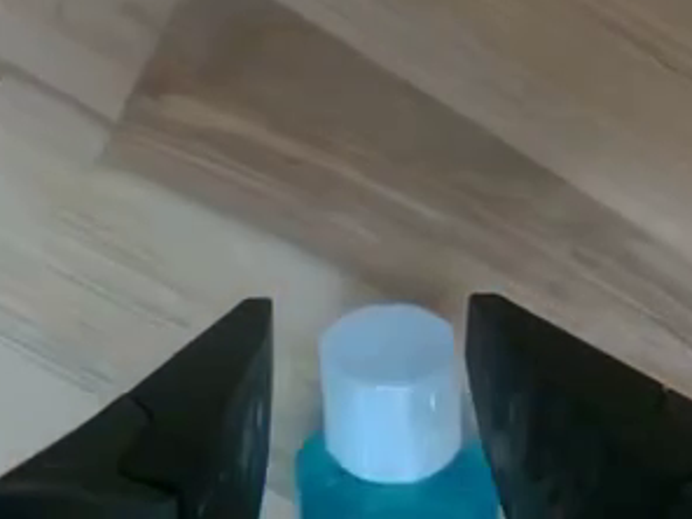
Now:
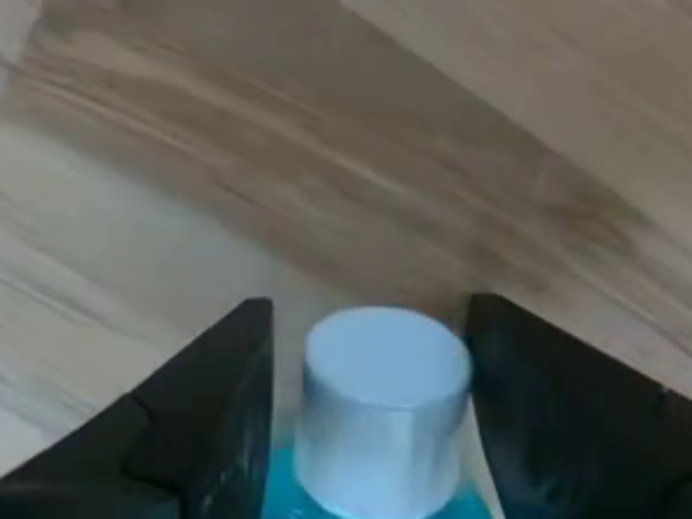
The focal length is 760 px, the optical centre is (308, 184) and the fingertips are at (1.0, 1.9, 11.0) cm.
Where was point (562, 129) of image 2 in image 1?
[569, 162]
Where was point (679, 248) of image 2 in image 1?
[673, 257]
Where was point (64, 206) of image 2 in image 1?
[158, 236]
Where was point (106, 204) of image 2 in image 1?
[195, 234]
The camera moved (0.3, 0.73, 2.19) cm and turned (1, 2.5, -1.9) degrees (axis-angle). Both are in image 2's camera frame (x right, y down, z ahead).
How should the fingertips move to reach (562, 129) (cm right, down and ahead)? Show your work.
Match in image 1: (569, 162)
Lens distortion: small
With the camera's turn undone = (569, 162) rotated by (-1, -2.5, 1.9) degrees = (533, 183)
Parallax in y = 183 - 129 = 54 px
Pixels from centre = 183 - 184 = -1 px
Depth = (focal length * move down - pixels from centre * move ahead) / parallax = (760 * 0.73 - (-1) * 2.19) / 54 = (554.8 - (-2.19)) / 54 = 556.99 / 54 = 10.3 cm
Right of the camera = (x - centre x) * depth / focal length = (562 - 308) * 10.3 / 760 = 3.4 cm
Down from the camera = (y - centre y) * depth / focal length = (129 - 184) * 10.3 / 760 = -0.7 cm
Offset = (right, down, depth) - fingertips = (3.4, -0.7, 10.3) - (1.0, 1.9, 11.0) = (2.4, -2.6, -0.7) cm
If I closed now, would that point be between the fingertips? no
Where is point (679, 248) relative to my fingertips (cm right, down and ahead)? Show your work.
Match in image 1: (673, 257)
Lens distortion: small
With the camera's turn undone = (673, 257) rotated by (-1, -2.5, 1.9) degrees = (631, 280)
Parallax in x = 631 - 679 = -48 px
Pixels from centre = 631 - 308 = 323 px
Depth = (focal length * move right - pixels from centre * move ahead) / parallax = (760 * 0.3 - 323 * 2.19) / (-48) = (228 - 707.37) / (-48) = -479.37 / (-48) = 10.0 cm
Right of the camera = (x - centre x) * depth / focal length = (679 - 308) * 10.0 / 760 = 4.9 cm
Down from the camera = (y - centre y) * depth / focal length = (248 - 184) * 10.0 / 760 = 0.8 cm
Offset = (right, down, depth) - fingertips = (4.9, 0.8, 10.0) - (1.0, 1.9, 11.0) = (3.9, -1.1, -1.0) cm
If I closed now, would that point be between the fingertips? maybe
